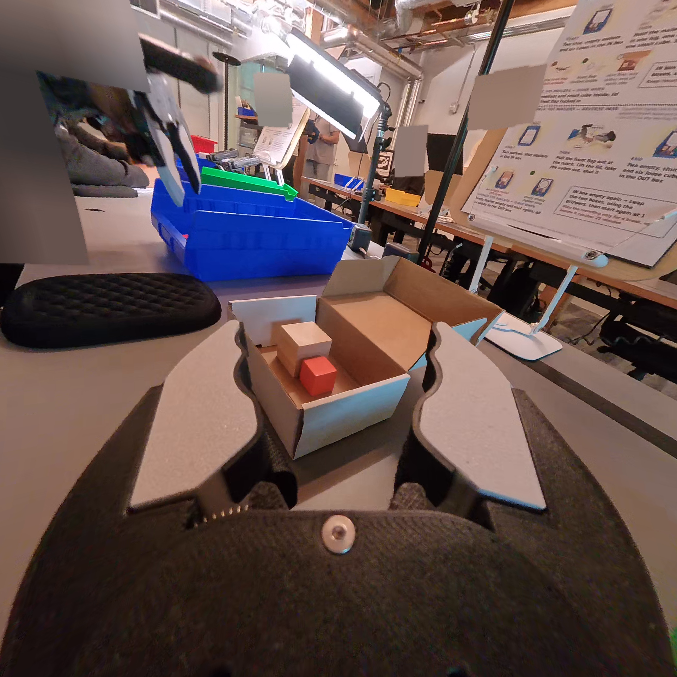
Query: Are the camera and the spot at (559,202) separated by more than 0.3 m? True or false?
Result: true
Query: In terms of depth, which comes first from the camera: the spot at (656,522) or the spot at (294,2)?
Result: the spot at (656,522)
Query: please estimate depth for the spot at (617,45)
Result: around 0.386 m
